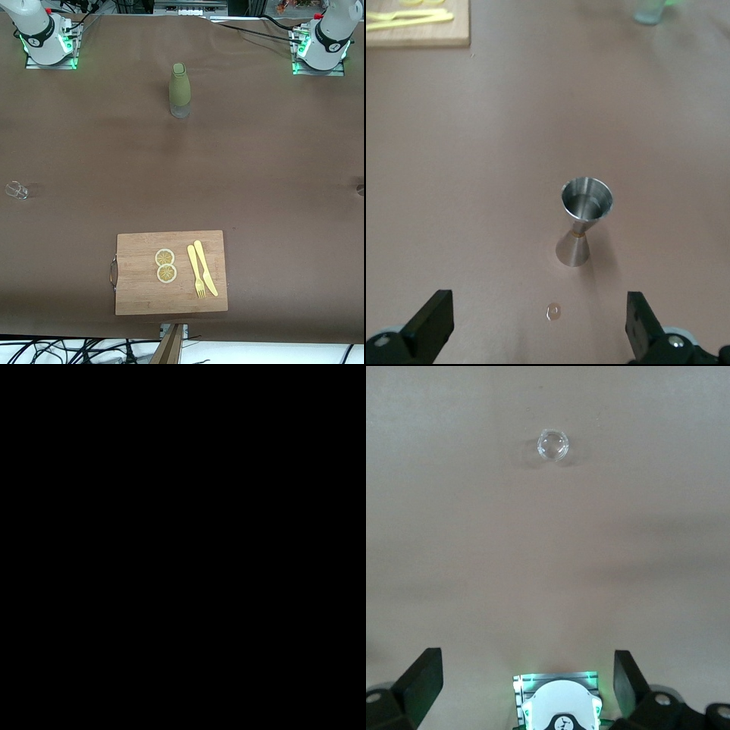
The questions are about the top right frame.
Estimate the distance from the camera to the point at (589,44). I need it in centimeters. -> 65.8 cm
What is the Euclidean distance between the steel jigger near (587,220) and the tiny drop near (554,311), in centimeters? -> 11.2 cm
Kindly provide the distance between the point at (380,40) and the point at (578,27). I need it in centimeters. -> 42.8 cm
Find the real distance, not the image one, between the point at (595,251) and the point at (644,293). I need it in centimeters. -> 7.2 cm
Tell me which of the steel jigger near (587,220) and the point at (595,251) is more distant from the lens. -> the point at (595,251)
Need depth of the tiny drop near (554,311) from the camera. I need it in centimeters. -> 31.3 cm
